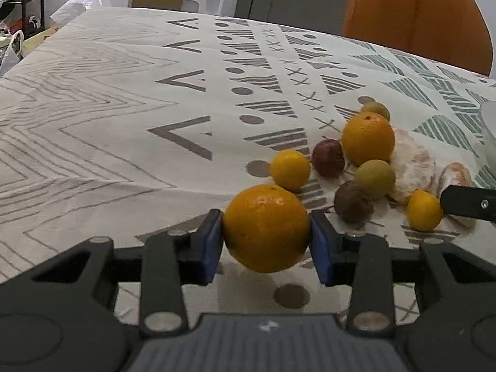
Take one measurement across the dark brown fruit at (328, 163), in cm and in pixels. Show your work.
Actual size: about 2.6 cm
Edges: (328, 139), (328, 177)
Apparent size = 177 - 139 = 38 px
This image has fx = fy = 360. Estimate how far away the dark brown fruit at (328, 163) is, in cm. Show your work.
Depth = focal length * actual size / apparent size = 360 * 2.6 / 38 = 24.6 cm
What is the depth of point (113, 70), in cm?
29.9
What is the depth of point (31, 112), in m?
0.219
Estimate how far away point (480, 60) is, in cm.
80.9
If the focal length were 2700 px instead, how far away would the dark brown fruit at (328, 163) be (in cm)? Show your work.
Depth = focal length * actual size / apparent size = 2700 * 2.6 / 38 = 184.7 cm
